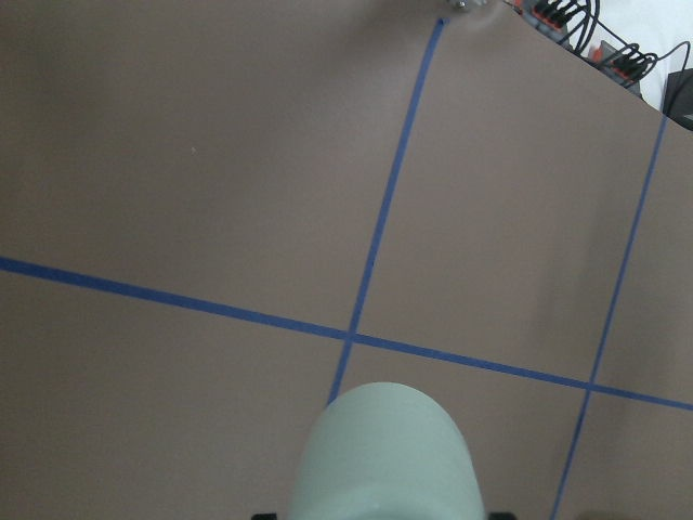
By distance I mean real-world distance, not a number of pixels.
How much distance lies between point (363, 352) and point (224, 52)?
12.47 inches

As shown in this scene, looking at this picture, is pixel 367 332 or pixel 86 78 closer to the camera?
pixel 86 78

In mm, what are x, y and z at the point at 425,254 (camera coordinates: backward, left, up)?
(-550, -86, 9)

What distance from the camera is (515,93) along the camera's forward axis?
22.96 inches

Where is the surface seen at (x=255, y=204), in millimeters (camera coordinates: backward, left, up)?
(-461, 84, 53)

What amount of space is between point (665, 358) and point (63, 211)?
0.825 metres

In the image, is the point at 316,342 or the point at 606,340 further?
the point at 606,340

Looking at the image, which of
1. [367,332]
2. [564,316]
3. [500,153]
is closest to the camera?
[367,332]

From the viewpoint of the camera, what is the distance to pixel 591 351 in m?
0.690

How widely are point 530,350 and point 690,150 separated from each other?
406mm

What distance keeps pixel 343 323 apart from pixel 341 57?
0.261 m

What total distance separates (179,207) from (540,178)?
42.6 centimetres

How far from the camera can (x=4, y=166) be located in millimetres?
374

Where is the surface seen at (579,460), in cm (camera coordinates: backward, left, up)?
(-70.5, -32.8, -27.9)

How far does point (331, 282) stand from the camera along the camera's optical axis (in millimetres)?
504

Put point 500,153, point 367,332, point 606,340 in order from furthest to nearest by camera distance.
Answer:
point 606,340, point 500,153, point 367,332

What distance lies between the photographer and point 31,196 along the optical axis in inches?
15.09

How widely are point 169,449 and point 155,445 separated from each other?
1.3 cm

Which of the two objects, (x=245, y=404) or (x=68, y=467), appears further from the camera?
(x=245, y=404)

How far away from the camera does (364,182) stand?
50.8 centimetres

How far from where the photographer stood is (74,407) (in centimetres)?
41.1

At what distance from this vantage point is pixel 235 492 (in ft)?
1.580

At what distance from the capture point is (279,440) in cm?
49.7
